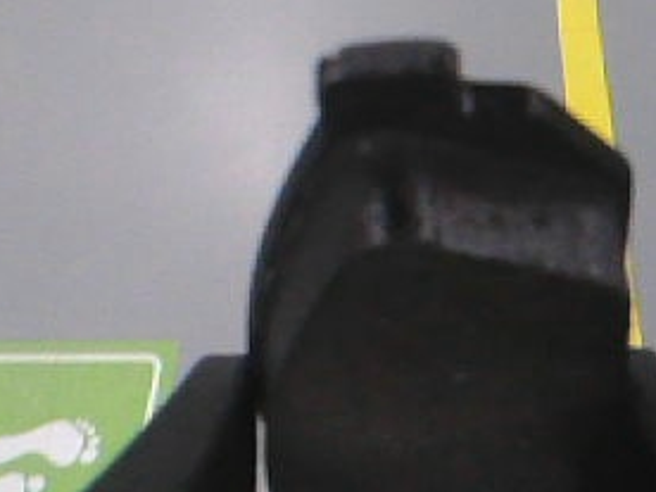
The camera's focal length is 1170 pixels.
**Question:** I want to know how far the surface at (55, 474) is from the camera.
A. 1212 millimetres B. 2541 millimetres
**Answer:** A. 1212 millimetres

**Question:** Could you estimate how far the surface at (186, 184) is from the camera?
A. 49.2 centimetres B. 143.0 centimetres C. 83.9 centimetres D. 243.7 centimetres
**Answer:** B. 143.0 centimetres

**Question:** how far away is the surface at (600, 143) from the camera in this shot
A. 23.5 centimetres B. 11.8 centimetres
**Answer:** B. 11.8 centimetres

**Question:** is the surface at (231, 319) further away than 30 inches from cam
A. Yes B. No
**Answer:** A. Yes

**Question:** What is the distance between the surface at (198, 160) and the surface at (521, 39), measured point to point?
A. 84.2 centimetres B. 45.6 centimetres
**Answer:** B. 45.6 centimetres

